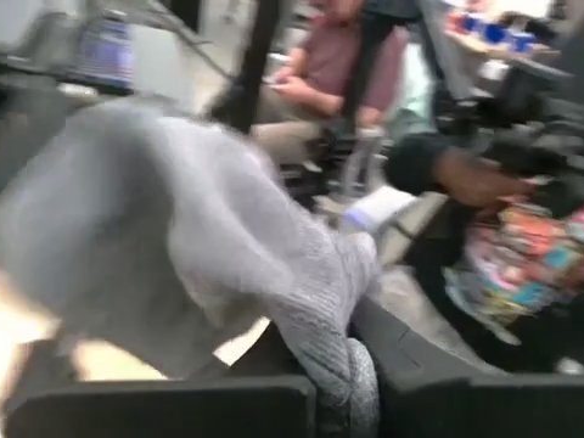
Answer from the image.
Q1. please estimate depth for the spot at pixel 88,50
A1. Approximately 0.910 metres.

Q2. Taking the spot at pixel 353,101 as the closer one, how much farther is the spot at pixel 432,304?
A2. Approximately 0.192 metres.

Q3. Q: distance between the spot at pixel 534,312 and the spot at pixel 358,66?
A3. Approximately 0.569 metres.

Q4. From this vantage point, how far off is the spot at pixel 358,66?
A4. Approximately 0.666 metres.

